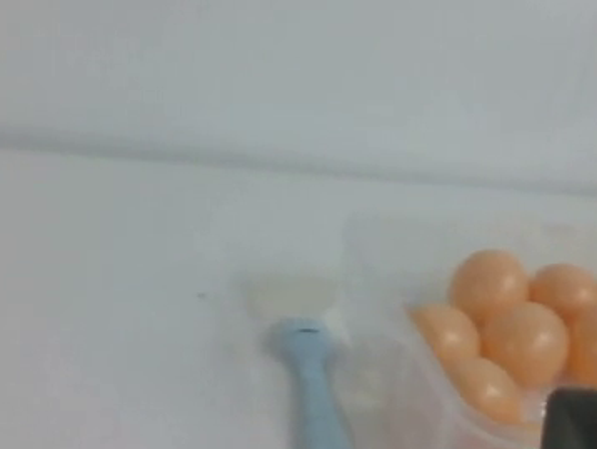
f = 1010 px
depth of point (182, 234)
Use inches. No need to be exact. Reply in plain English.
The photo places point (182, 234) at a depth of 26 inches.
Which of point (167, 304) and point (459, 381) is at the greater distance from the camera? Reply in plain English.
Comparing point (459, 381) and point (167, 304), the more distant object is point (167, 304).
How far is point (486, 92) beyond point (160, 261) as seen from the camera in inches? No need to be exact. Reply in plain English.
Relative to point (160, 261), point (486, 92) is further back by 7 inches.
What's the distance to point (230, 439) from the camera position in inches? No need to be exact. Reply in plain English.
The distance from the camera to point (230, 439) is 18 inches.
